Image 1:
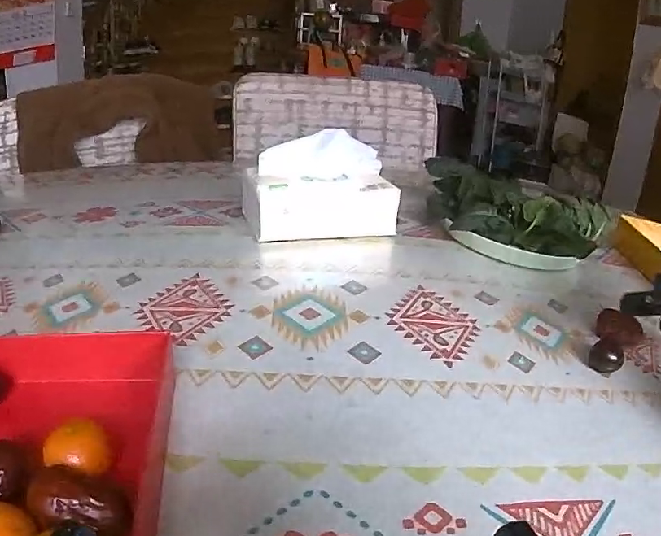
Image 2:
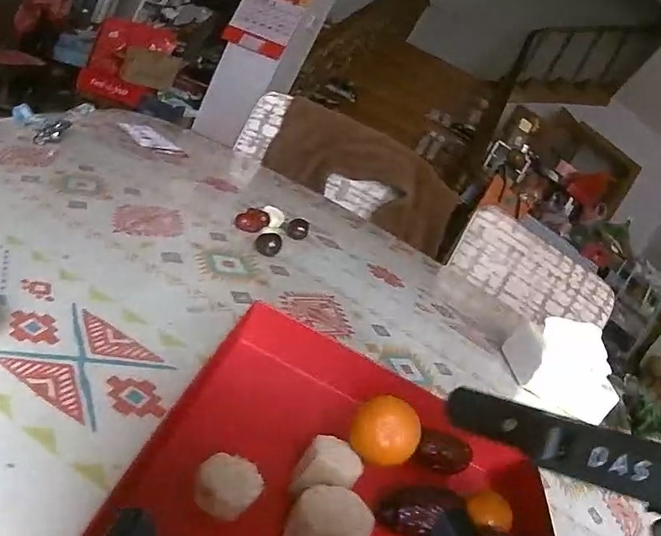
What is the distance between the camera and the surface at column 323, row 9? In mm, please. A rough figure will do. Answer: 2534
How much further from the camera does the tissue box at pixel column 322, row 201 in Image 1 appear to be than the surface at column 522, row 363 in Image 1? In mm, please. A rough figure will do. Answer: 131
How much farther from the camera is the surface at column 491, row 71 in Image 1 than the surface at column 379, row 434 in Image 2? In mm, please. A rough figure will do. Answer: 3408
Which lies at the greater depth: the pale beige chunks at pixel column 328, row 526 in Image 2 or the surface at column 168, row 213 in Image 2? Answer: surface at column 168, row 213 in Image 2
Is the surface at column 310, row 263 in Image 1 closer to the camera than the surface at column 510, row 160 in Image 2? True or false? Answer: True
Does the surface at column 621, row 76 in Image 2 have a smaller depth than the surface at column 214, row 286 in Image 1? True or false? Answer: False
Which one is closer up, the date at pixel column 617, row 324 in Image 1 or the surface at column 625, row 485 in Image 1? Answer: surface at column 625, row 485 in Image 1
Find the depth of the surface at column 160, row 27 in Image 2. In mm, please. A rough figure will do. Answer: 2425
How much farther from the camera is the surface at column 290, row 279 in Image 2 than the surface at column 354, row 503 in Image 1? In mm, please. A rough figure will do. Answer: 262
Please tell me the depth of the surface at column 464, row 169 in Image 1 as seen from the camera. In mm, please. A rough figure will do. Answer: 551
